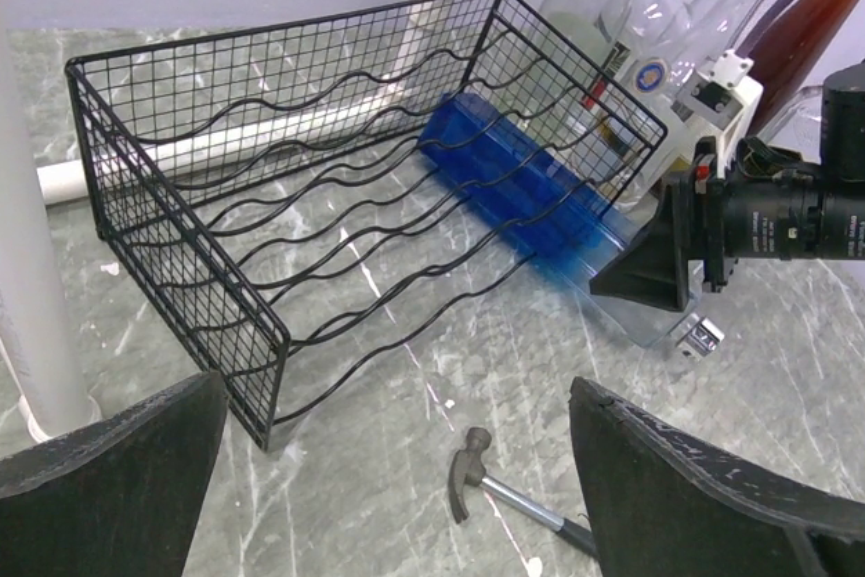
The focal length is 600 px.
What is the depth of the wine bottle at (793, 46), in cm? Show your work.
True span ≈ 5.4 cm
Opposite edges: (767, 29), (815, 62)
Span in pixels = √((815 - 767)² + (62 - 29)²) = 58 px
Depth = focal length × true span / span in pixels = 600 × 5.4 / 58 = 55.9 cm
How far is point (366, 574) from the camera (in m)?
0.361
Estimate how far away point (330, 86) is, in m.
0.567
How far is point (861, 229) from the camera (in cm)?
36.8
